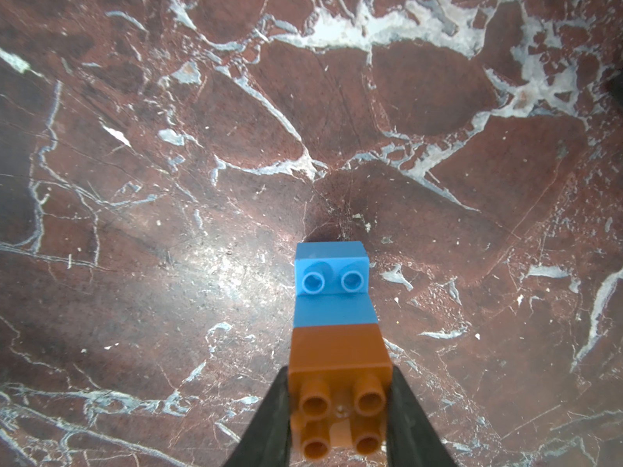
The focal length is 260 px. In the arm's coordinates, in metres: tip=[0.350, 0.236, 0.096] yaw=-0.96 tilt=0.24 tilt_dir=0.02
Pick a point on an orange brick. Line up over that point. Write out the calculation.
Orange brick: at (336, 345)
Spot straight below the gripper: (339, 379)
Offset right in the image ≈ -0.002 m
Offset up in the image ≈ 0.018 m
Image right, in the arm's axes = (cos(yaw), sin(yaw)) = (cos(-0.96), sin(-0.96)) = (0.574, -0.819)
Image up, in the arm's axes = (-sin(yaw), cos(yaw)) = (0.819, 0.574)
Move = offset right × image right + offset up × image up = -0.002 × (0.574, -0.819) + 0.018 × (0.819, 0.574) = (0.014, 0.012) m
Target = tip + move = (0.350, 0.236) + (0.014, 0.012) = (0.364, 0.248) m
Length of the move = √(0.014² + 0.012²) = 0.018 m
Lined up to begin with (within 0.02 m)? 0.018 < 0.02, so yes
